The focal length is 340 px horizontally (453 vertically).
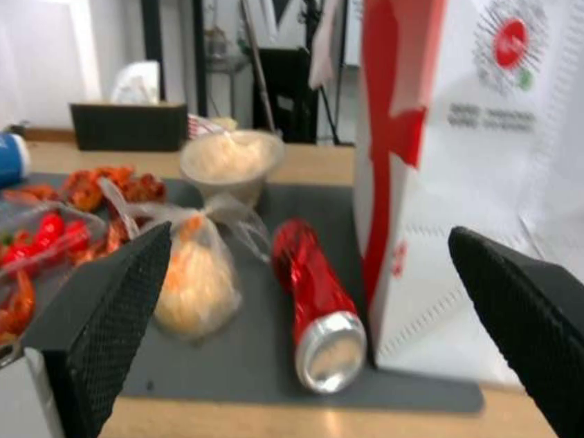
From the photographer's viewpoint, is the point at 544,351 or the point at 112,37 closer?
the point at 544,351

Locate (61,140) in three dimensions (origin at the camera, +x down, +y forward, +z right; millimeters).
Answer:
(-149, 825, -585)

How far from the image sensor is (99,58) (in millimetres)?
844

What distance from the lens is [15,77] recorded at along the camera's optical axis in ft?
2.737

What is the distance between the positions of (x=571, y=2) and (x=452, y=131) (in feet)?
0.271

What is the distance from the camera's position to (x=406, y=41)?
0.239m

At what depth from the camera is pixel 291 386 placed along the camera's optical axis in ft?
0.908

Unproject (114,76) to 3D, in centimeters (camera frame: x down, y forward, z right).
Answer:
(-29.7, 90.4, -49.1)

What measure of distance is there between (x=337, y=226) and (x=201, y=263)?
23.4cm

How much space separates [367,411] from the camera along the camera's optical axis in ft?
0.860

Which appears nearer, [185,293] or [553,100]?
[553,100]

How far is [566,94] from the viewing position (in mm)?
222

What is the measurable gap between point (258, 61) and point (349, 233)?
2316mm

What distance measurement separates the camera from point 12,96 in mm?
848

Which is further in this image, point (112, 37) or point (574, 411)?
point (112, 37)

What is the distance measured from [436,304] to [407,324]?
0.026m

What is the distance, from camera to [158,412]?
0.822 feet
